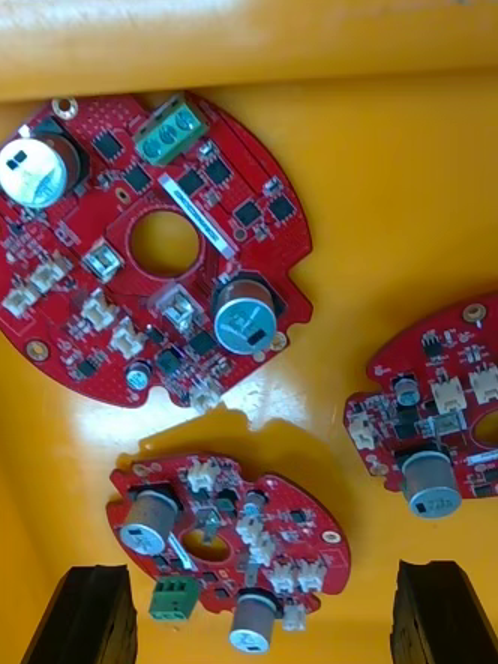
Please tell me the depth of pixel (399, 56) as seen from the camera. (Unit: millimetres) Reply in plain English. From where the picture was taken, pixel (399, 56) is about 78 mm away.
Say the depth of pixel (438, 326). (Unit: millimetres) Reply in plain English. The depth of pixel (438, 326) is 160 mm.
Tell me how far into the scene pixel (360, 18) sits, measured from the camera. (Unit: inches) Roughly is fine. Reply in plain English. Along the camera's viewing axis, pixel (360, 18) is 3 in out.
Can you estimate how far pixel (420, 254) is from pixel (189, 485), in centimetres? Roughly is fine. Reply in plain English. Straight-line distance, pixel (189, 485) to pixel (420, 254): 11 cm.
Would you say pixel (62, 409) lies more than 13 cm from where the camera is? yes
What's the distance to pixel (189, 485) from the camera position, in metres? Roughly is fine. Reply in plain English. Pixel (189, 485) sits 0.20 m from the camera.
